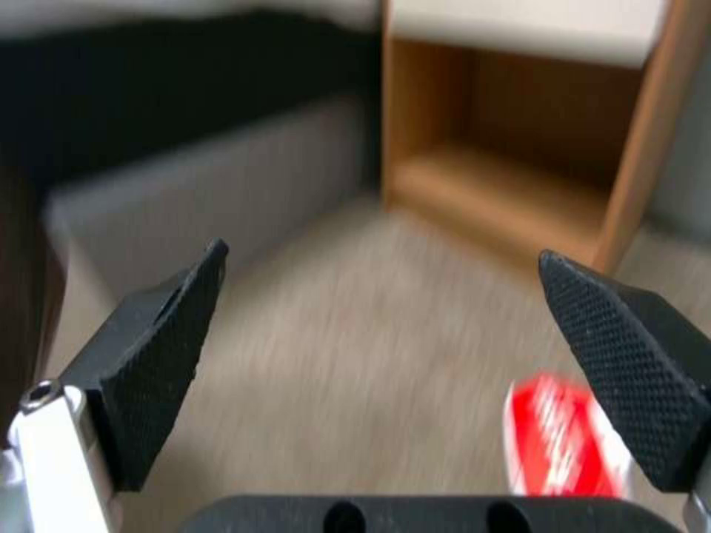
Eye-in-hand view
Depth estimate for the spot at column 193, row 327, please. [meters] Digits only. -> 0.104
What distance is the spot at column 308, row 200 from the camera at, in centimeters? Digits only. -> 66.8
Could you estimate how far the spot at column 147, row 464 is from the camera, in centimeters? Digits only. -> 8.5
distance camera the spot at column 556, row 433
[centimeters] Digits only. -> 29.9
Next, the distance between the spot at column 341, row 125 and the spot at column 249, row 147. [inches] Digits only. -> 7.5
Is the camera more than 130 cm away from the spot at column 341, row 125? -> nope
